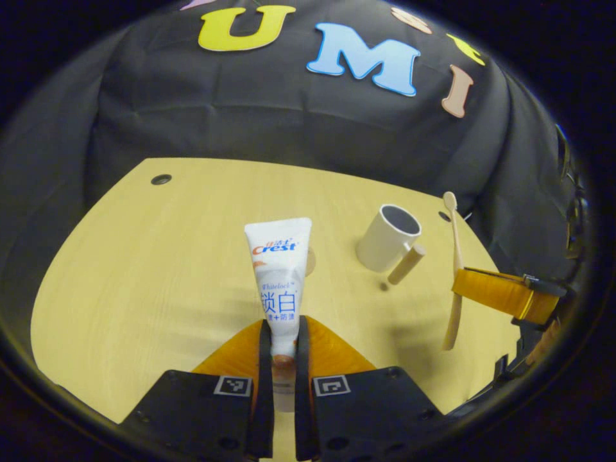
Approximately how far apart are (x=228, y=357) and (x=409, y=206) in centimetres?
68.0

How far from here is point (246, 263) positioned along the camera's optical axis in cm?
31.3

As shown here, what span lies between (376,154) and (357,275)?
0.64 meters

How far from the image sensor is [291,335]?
0.11m

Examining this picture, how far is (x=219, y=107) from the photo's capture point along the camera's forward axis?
578 mm

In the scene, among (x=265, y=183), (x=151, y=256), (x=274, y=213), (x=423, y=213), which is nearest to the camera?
(x=151, y=256)

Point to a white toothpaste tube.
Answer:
(279, 276)

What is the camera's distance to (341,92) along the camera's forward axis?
57.8 cm

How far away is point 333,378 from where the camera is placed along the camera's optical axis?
6.4 centimetres

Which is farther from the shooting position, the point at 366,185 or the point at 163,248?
the point at 366,185

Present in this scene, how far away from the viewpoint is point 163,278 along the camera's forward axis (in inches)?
9.62

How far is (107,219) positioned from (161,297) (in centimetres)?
27.7

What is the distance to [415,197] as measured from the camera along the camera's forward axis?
0.70 metres

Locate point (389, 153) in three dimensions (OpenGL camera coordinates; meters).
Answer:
(0.348, 0.362, -0.752)

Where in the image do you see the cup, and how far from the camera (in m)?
(386,237), 0.322 m

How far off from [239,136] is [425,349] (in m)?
0.89

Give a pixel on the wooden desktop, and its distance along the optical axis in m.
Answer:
(142, 276), 0.232 m

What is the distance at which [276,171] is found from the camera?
0.60 metres

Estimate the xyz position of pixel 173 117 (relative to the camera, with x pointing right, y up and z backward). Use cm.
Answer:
(-50.8, 52.1, -56.0)

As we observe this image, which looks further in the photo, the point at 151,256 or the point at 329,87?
the point at 329,87
